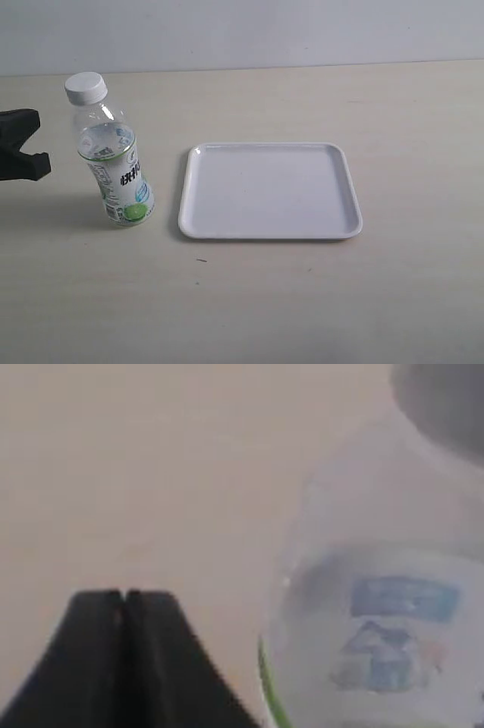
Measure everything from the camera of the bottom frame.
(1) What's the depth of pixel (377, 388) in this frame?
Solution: 49.1cm
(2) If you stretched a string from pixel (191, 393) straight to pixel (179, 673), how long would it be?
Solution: 39.4cm
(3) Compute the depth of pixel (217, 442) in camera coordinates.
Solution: 44.5cm
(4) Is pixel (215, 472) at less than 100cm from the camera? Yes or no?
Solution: Yes
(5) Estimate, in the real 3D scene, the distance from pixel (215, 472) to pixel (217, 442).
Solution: 2.2cm
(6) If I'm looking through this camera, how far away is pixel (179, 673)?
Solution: 9.1cm
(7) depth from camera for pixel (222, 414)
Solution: 46.2cm
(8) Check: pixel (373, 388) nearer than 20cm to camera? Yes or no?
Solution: No
